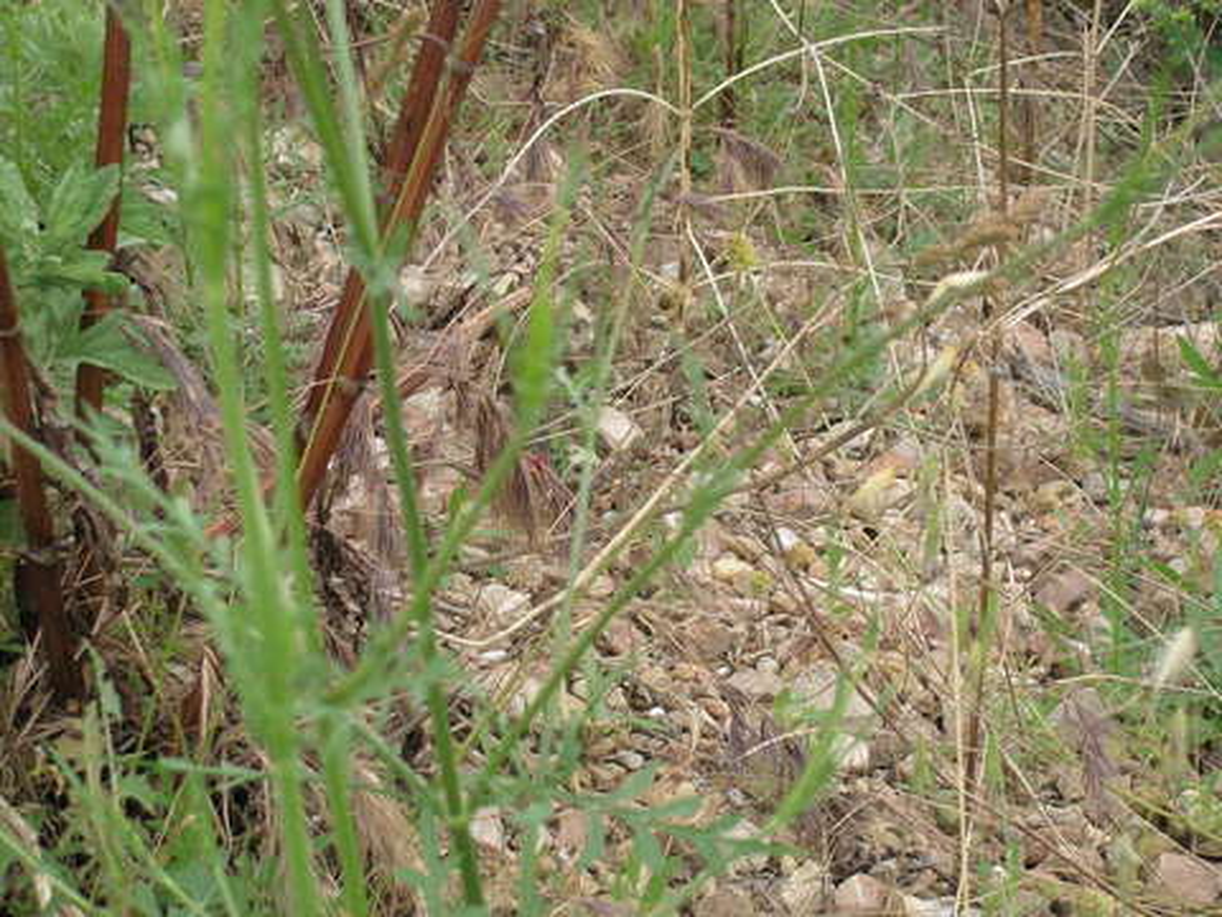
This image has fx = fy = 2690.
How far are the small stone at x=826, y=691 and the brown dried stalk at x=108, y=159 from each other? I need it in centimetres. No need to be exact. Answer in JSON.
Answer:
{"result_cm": 60}
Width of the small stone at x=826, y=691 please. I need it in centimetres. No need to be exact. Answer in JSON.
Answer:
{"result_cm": 3}
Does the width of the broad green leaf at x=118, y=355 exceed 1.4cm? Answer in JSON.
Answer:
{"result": true}
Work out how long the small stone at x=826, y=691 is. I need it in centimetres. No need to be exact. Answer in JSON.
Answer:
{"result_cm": 5}
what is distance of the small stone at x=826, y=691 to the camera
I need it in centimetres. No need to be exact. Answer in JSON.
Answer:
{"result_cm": 170}
